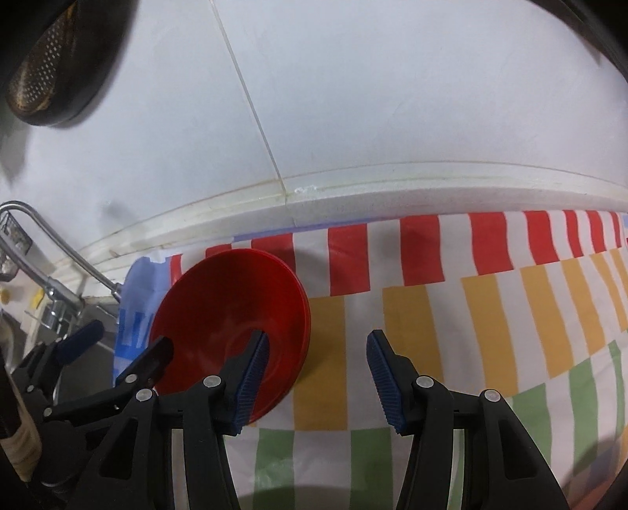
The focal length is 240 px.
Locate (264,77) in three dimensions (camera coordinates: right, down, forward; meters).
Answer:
(-0.035, -0.128, 0.120)

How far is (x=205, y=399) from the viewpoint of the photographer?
0.209ft

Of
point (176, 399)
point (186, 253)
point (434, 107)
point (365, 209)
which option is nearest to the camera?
point (176, 399)

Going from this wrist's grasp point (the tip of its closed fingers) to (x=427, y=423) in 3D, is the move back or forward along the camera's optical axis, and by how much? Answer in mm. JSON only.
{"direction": "back", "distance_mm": 75}

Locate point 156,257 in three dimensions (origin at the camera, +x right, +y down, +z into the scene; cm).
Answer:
(-19.1, -1.4, 24.1)

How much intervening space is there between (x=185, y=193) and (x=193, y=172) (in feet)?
0.092

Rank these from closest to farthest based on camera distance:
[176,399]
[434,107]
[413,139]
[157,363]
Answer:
1. [176,399]
2. [157,363]
3. [434,107]
4. [413,139]

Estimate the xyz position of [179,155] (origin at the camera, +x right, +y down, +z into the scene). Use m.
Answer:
(-0.118, -0.098, 0.167)

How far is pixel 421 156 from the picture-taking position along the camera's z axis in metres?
0.168

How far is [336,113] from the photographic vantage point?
0.145 meters

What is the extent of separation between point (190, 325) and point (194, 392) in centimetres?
9.7

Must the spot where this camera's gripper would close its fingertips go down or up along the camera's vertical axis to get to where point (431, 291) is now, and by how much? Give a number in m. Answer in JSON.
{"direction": "up", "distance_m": 0.021}

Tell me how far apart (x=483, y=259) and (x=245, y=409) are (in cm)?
19.6

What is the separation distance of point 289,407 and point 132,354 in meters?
0.190

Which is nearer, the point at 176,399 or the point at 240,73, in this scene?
the point at 176,399

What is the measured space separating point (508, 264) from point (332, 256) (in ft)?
0.505

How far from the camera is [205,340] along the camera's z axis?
6.07 inches

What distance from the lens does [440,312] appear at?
0.156 m

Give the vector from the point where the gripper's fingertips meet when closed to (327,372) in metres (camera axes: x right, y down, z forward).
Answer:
(0.005, 0.032, 0.022)

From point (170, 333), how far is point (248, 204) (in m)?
0.130

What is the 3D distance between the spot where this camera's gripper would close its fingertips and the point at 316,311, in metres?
0.050

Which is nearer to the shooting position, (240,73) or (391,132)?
(240,73)

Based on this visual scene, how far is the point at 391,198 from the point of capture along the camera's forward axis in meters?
0.187

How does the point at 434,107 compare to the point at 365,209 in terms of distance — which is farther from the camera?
the point at 365,209

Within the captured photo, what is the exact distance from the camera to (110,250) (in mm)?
258

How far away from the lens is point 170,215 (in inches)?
8.77

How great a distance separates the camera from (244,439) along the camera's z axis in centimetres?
13.2
